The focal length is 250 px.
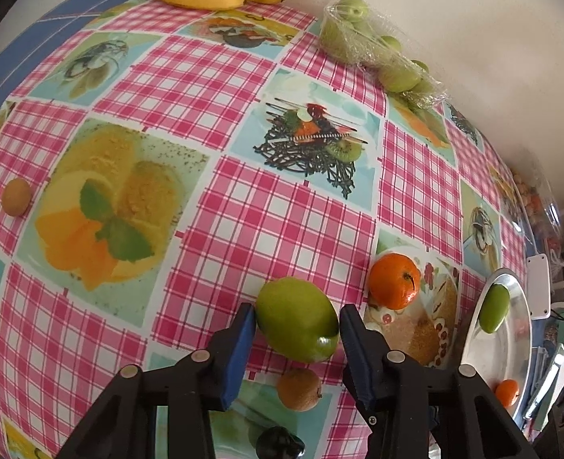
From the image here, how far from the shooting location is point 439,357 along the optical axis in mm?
162

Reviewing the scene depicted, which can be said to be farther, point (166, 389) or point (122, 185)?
point (122, 185)

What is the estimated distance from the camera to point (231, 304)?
13.0 centimetres

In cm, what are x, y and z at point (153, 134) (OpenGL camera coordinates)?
(-8.9, 6.6, -14.5)

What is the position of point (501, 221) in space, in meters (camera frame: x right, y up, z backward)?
(0.330, 0.019, -0.264)

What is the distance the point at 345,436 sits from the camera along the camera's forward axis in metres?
0.120

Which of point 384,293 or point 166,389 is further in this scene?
point 384,293

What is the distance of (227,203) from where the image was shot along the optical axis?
0.148m

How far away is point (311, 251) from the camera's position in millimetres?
155

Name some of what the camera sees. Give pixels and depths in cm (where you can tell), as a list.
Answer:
- brown kiwi-like fruit (299, 388): 10.8 cm
- large green mango (297, 319): 10.6 cm
- small brown fruit (17, 196)

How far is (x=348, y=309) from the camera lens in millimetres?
106

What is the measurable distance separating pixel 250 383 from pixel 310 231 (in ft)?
0.329

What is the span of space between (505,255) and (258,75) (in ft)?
1.273

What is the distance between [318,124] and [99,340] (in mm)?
218

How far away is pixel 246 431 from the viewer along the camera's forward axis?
107mm

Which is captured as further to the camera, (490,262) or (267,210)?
(490,262)

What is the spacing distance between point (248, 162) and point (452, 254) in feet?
0.675

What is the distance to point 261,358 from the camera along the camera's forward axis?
0.125 meters
